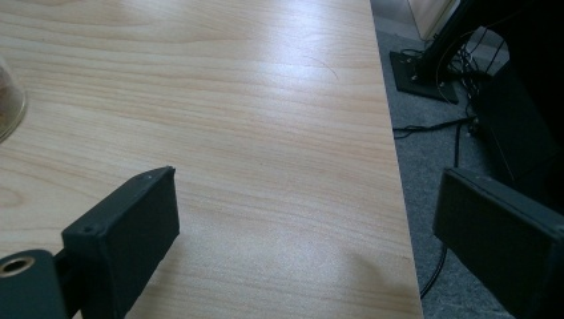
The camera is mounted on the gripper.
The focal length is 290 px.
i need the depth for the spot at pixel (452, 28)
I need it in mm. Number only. 1153
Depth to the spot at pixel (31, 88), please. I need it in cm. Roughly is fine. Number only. 13
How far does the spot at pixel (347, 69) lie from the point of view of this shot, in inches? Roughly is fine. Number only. 7
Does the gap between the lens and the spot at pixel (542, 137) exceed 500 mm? yes
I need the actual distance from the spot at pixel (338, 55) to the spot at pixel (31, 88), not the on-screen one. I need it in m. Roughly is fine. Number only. 0.17
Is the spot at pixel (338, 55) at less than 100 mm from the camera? no
